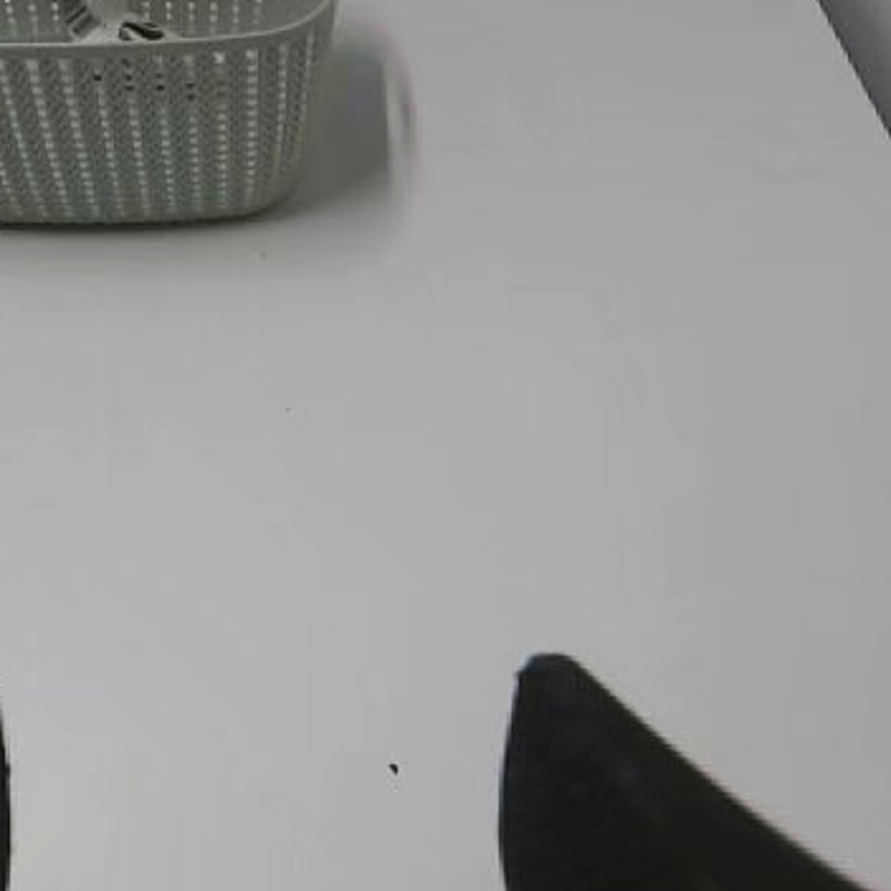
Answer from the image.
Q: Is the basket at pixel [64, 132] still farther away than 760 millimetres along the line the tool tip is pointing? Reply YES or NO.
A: NO
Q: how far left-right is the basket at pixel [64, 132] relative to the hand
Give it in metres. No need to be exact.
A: left 0.06 metres
